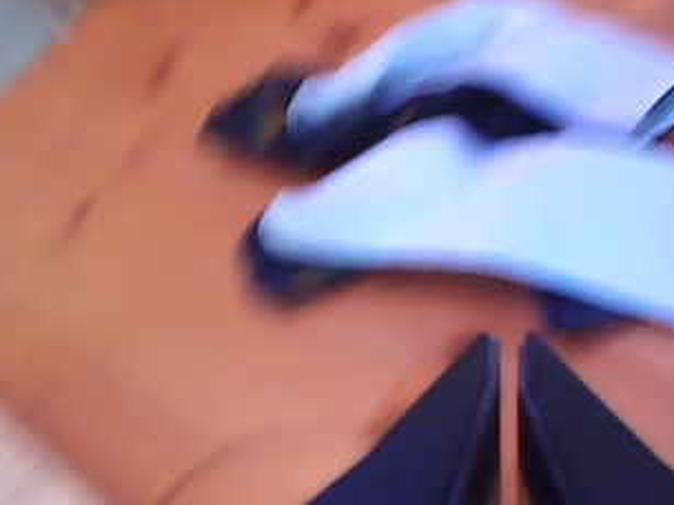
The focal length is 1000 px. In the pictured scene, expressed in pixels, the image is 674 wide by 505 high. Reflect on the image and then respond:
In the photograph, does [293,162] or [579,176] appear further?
[293,162]

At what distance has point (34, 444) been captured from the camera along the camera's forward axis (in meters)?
0.555

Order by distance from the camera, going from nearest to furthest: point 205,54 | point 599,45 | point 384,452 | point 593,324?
point 384,452 < point 593,324 < point 599,45 < point 205,54

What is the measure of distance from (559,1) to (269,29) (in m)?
0.242

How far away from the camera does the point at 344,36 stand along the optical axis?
670 millimetres

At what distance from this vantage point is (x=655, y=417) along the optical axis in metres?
0.368

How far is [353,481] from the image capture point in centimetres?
9.5

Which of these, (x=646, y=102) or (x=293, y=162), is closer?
(x=646, y=102)

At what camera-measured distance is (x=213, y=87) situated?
71.3 cm

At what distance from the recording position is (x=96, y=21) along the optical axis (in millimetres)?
903

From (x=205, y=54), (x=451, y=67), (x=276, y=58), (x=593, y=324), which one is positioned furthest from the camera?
(x=205, y=54)

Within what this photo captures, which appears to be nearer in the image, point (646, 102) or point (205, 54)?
point (646, 102)

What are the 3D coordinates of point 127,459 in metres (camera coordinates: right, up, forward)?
(-0.097, -0.097, 0.510)

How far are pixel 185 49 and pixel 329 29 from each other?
14.1cm

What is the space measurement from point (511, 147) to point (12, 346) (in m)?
0.326

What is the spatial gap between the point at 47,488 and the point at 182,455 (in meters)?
0.079

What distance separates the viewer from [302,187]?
1.894ft

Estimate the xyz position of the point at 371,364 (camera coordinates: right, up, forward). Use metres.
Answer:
(0.016, -0.050, 0.464)

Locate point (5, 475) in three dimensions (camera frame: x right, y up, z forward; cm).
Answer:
(-16.3, -11.0, 55.1)

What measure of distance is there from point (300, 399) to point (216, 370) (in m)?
0.061

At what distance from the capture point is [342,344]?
1.578 ft

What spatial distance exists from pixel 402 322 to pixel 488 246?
65 mm

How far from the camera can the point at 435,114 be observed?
1.676 ft
